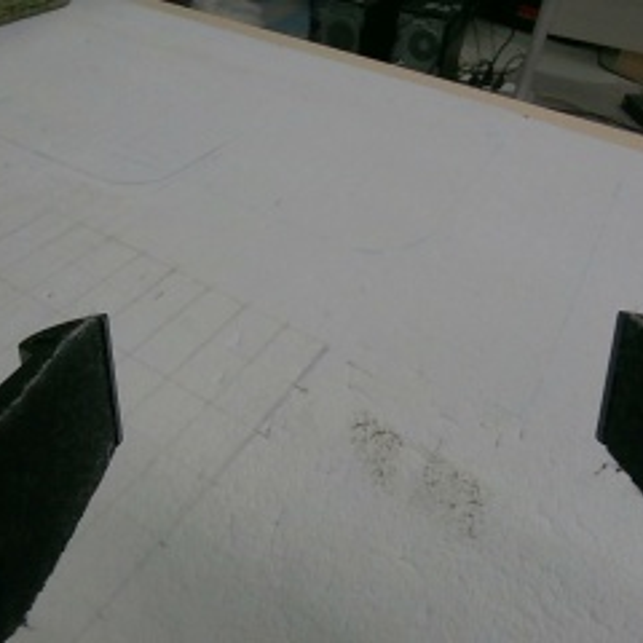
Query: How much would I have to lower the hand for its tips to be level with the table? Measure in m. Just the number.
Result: 0.082
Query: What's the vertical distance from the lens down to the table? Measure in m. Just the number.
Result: 0.165
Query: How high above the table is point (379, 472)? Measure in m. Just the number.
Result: 0.000
